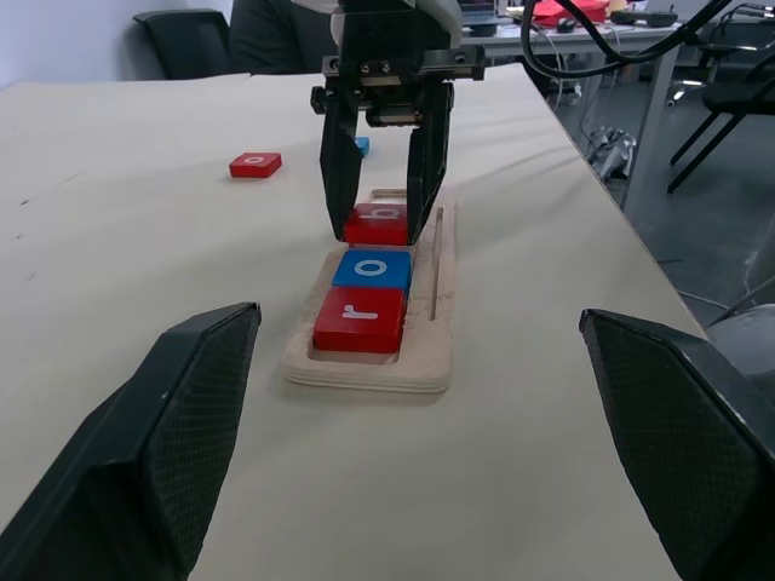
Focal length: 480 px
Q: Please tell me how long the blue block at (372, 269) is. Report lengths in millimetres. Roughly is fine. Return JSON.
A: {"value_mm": 29}
